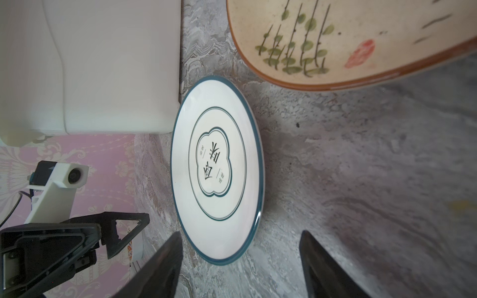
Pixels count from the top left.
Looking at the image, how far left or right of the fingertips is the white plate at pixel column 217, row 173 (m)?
left 0.024 m
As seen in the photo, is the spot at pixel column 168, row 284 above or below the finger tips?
below
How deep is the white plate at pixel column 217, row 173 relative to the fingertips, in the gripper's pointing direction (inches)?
approximately 3.5 in
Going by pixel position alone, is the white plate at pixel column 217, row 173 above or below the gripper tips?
above
